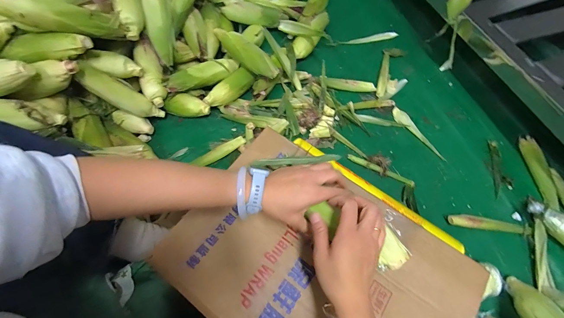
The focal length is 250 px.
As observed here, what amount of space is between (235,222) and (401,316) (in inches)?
10.83

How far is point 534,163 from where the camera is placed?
678mm

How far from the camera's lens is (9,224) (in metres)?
0.20

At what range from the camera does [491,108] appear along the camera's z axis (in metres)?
0.85

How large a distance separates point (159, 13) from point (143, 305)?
2.175ft

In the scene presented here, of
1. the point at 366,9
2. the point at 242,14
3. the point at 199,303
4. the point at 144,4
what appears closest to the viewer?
the point at 199,303

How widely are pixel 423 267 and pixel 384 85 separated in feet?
1.89

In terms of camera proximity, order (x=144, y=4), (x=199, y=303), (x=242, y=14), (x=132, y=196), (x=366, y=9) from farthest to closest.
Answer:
(x=366, y=9) > (x=242, y=14) > (x=144, y=4) > (x=199, y=303) > (x=132, y=196)

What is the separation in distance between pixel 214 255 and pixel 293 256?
0.396 ft

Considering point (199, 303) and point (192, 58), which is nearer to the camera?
point (199, 303)

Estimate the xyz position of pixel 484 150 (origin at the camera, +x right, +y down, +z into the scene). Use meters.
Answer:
(0.557, -0.024, 0.695)

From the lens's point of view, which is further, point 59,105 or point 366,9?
point 366,9

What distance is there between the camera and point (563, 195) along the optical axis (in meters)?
0.64

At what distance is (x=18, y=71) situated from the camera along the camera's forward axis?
0.48 m

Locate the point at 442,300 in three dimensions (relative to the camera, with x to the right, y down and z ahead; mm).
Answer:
(232, 203, 364)

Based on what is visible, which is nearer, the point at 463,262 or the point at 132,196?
the point at 132,196

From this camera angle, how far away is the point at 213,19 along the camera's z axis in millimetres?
808

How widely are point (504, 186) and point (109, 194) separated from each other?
86.6cm

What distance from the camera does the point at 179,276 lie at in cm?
36.9

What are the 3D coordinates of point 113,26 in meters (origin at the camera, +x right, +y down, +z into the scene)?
(-0.393, -0.308, 0.589)

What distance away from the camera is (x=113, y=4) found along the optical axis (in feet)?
1.95

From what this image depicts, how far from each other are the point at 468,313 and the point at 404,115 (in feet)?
1.73

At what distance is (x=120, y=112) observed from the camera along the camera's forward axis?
2.191ft
